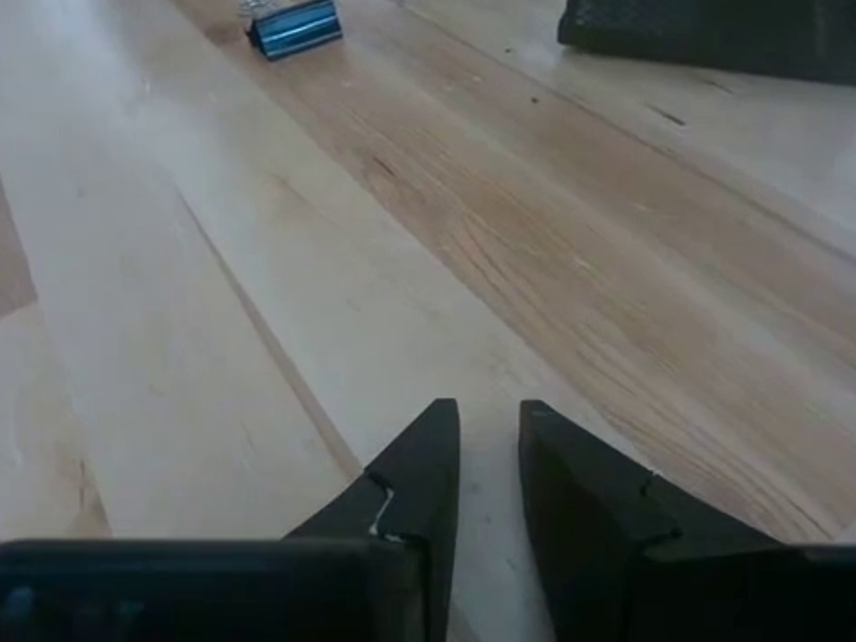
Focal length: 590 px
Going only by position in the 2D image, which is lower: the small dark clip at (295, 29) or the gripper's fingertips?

the gripper's fingertips

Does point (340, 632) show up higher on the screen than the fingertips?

no

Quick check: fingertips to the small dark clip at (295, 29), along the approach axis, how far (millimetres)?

152

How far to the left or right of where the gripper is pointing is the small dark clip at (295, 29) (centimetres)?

left 6.5

